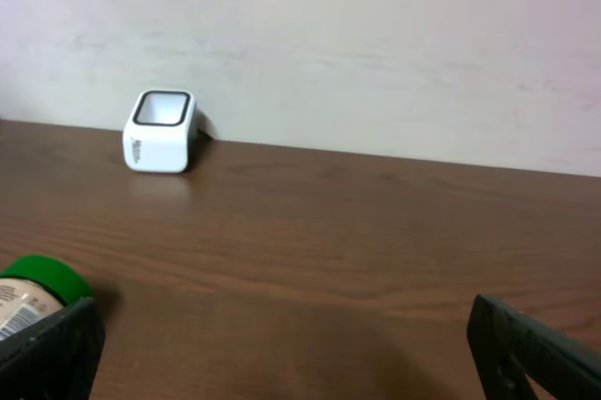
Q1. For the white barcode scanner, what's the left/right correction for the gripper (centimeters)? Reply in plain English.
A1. About 16.6 centimeters left.

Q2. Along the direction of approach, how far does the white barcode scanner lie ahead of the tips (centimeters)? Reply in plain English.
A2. Something like 40.5 centimeters.

